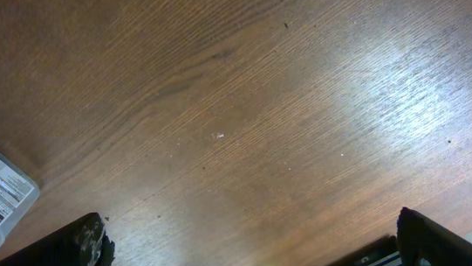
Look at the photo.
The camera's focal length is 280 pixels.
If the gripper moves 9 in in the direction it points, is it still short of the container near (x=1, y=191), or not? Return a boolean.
False
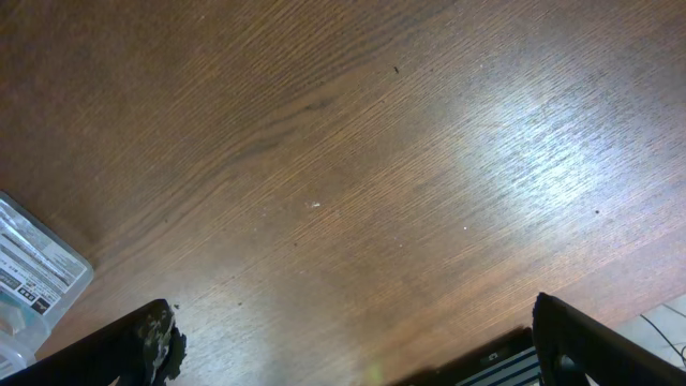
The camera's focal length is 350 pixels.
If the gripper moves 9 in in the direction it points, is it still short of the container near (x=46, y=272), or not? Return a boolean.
False
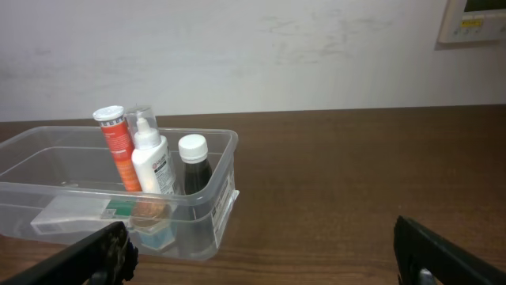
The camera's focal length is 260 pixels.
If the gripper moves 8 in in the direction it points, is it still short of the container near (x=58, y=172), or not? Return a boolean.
True
